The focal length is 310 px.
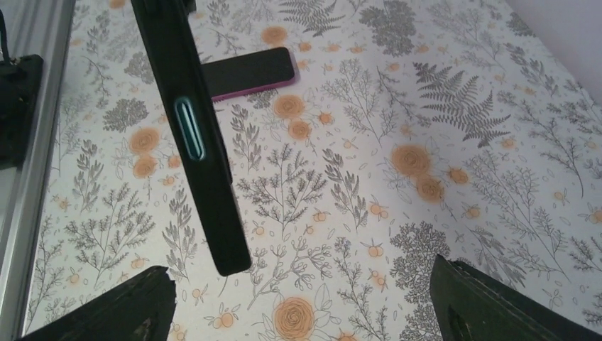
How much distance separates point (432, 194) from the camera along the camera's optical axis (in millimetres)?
344

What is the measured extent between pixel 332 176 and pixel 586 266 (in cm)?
27.0

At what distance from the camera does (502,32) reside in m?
0.455

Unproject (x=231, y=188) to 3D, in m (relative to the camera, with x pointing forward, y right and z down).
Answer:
(0.097, -0.022, 0.005)

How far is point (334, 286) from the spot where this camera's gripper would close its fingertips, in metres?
0.227

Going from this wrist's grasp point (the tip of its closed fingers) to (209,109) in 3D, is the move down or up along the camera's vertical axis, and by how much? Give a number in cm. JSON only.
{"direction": "up", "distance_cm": 5.3}

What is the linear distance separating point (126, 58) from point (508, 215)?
0.566m

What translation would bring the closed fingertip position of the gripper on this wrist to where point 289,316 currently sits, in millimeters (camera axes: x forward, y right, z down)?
(200, -14, 105)

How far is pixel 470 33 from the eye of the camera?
1.502 ft

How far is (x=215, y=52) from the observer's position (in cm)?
46.7

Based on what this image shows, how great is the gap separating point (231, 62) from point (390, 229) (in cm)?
32.0

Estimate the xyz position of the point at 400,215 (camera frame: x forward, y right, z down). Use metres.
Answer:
(0.336, 0.108, 0.047)

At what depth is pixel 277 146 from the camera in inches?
15.13

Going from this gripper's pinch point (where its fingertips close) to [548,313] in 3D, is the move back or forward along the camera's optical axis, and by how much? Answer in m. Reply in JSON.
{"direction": "back", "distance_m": 0.034}

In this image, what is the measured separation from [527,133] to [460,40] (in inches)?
6.83

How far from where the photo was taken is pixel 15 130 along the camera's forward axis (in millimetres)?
401

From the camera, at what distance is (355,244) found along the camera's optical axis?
324mm

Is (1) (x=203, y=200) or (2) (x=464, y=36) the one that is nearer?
(1) (x=203, y=200)

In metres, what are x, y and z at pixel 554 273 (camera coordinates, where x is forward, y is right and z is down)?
(0.300, 0.251, 0.100)

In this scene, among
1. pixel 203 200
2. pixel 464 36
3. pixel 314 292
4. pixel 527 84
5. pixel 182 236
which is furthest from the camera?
pixel 464 36

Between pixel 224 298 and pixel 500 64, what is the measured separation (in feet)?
1.548

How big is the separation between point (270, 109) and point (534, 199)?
33.1cm

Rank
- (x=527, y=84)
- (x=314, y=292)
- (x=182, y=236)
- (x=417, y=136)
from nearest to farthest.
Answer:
(x=314, y=292) < (x=182, y=236) < (x=417, y=136) < (x=527, y=84)

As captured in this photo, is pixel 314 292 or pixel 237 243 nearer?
pixel 237 243

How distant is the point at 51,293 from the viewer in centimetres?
31.8

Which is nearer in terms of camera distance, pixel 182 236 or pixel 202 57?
pixel 182 236

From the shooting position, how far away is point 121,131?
0.409 metres
